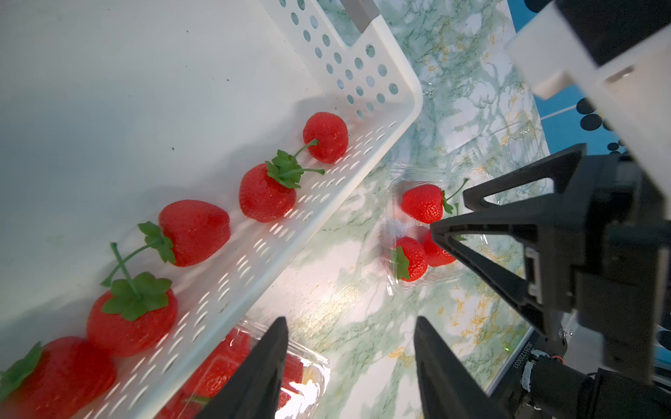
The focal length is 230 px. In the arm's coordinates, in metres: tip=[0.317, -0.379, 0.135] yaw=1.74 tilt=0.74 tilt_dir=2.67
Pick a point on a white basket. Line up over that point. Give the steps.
White basket: at (362, 72)
Going straight down, the gripper lands at: (279, 275)
Gap right in the image ≈ 0.046 m
Gap up in the image ≈ 0.149 m
Image right, in the arm's axes = (cos(yaw), sin(yaw)) = (cos(1.74), sin(1.74)) = (-0.168, 0.986)
Image up, in the arm's axes = (-sin(yaw), cos(yaw)) = (-0.986, -0.168)
Move = gap right × image right + gap up × image up = 0.046 × (-0.168, 0.986) + 0.149 × (-0.986, -0.168) = (-0.155, 0.020) m
Target = tip + move = (0.317, -0.379) + (-0.155, 0.020) = (0.162, -0.359) m
Length of the move = √((-0.155)² + 0.020²) = 0.156 m
Lined up already (within 0.02 m)? 0.156 ≥ 0.02, so no
